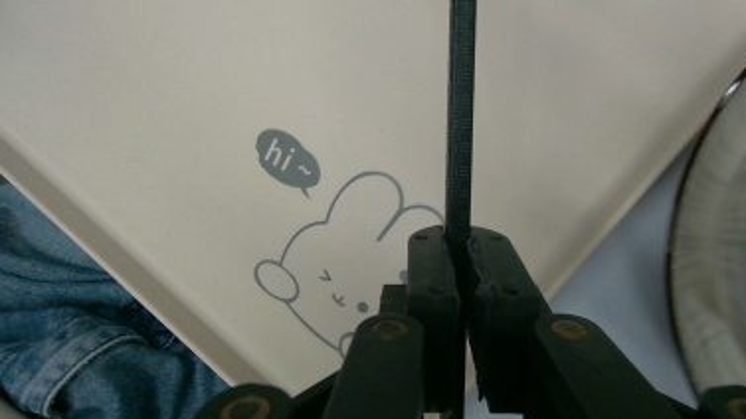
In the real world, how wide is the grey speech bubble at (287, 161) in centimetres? 1.8 centimetres
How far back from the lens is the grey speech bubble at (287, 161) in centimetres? 17.8 centimetres
